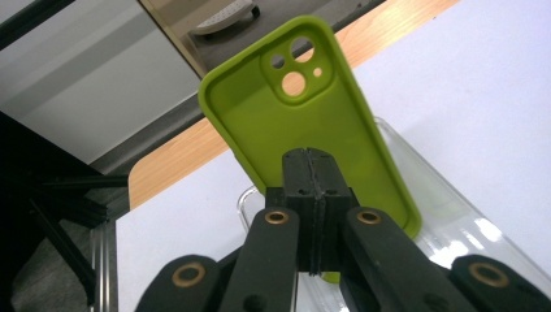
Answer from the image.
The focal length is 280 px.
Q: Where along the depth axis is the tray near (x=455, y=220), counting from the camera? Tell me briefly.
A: About 7.4 inches.
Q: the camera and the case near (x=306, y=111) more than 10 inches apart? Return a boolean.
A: False
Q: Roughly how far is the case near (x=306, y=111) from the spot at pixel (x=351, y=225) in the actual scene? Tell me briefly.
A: It's about 3.8 inches.
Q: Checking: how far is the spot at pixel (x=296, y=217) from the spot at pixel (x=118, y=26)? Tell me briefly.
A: roughly 49.4 inches
